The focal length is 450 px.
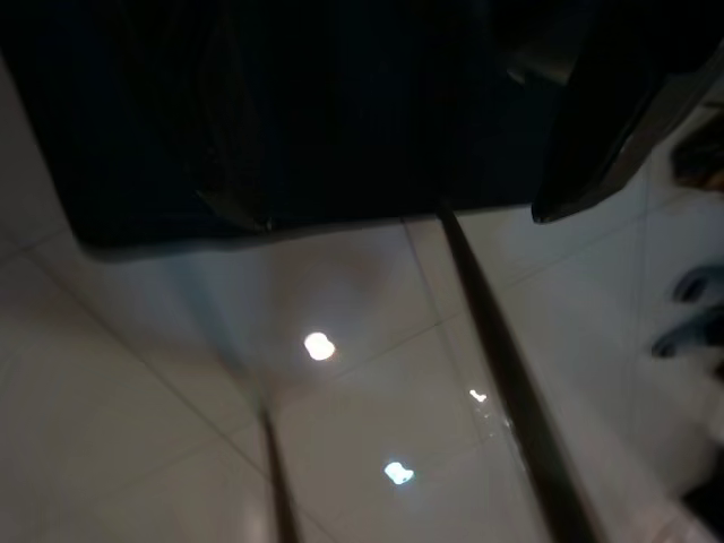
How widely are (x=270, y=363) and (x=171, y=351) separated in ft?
0.656

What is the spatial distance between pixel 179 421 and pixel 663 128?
1.039 metres

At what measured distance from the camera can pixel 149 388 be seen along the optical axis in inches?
35.33

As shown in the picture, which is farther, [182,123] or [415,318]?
[415,318]

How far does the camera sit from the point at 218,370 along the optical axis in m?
0.919

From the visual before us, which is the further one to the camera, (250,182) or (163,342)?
(163,342)

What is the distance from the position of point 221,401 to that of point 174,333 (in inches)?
7.76

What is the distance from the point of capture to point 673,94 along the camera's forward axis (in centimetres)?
6.8

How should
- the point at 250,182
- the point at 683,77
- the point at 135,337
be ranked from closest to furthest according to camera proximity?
the point at 683,77
the point at 250,182
the point at 135,337

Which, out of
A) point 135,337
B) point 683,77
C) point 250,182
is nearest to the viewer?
point 683,77

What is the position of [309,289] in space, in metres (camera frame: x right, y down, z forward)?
(-0.101, 0.022, 0.882)

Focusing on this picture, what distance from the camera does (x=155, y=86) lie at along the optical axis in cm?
6.7

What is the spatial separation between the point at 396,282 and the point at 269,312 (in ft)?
0.873

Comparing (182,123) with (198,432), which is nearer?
(182,123)

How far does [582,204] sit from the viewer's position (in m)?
0.094

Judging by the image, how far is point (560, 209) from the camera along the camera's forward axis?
0.327ft

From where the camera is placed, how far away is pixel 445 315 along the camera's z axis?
101.6 centimetres

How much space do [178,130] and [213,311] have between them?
829mm

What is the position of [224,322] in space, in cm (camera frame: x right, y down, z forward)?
(-26.7, 8.8, 87.2)

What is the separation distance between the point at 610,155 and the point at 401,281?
852mm

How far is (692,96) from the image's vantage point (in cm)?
6.9

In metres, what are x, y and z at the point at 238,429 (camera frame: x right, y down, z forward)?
(-0.281, 0.347, 1.015)

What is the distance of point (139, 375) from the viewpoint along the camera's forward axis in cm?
87.9
